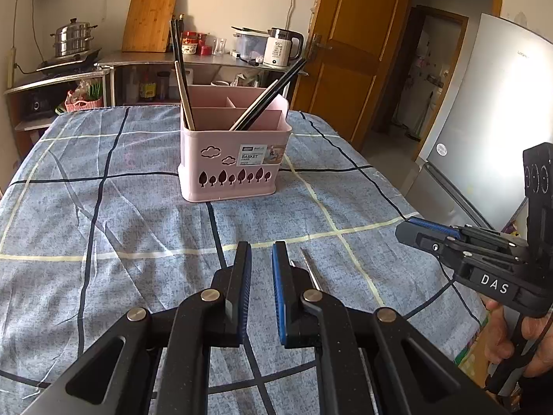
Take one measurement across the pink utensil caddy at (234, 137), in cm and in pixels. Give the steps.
Actual size ≈ 17.0 cm
Edge pixels: (232, 198), (237, 87)
Size in pixels = √((237 - 232)² + (198 - 87)²) = 111 px
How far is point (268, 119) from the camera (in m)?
0.34
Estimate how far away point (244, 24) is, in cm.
138.3
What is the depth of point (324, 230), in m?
0.33
